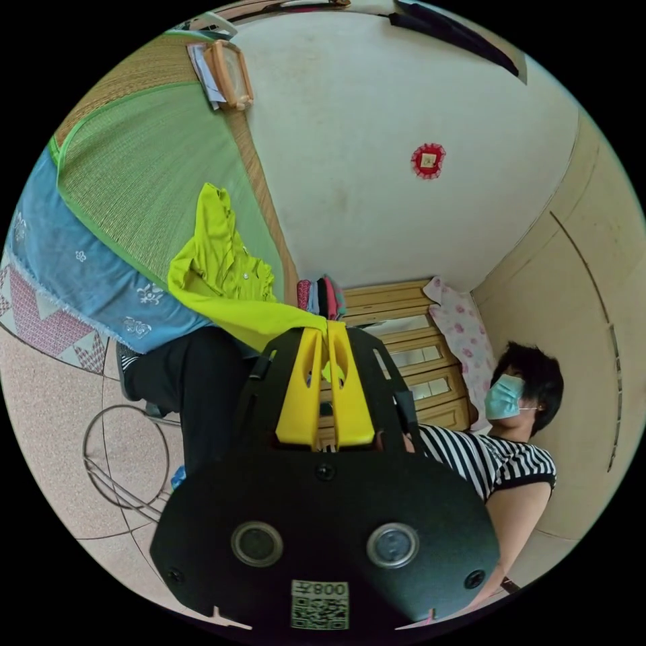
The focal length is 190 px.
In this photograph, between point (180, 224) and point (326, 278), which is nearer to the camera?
point (180, 224)

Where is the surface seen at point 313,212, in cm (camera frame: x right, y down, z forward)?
(-7.9, -83.4, 122.0)

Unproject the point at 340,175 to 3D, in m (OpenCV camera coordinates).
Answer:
(0.096, -0.959, 0.956)

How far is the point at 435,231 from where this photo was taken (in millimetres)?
1428

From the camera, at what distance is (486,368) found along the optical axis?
1.585 m

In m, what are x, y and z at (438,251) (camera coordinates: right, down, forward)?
(1.195, -0.811, 1.683)

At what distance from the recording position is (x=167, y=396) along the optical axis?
0.348 metres

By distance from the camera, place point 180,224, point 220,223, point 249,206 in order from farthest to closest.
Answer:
point 249,206
point 220,223
point 180,224

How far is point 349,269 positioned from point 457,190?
1.261 metres

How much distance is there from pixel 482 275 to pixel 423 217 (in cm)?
176.8

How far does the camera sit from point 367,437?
6.1 centimetres

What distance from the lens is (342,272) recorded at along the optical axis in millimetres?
1915

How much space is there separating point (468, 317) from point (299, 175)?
7.460ft

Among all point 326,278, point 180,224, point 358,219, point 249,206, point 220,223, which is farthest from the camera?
point 326,278

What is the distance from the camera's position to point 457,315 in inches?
74.73

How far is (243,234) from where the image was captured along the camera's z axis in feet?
2.069

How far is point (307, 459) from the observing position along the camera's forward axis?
0.049m

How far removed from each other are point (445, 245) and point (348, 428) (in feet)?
7.089

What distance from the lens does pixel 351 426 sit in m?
0.065

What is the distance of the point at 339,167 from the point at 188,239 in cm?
105.4

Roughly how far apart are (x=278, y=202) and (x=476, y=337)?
7.789 feet

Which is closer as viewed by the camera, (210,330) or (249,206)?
(210,330)

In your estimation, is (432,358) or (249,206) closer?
(249,206)
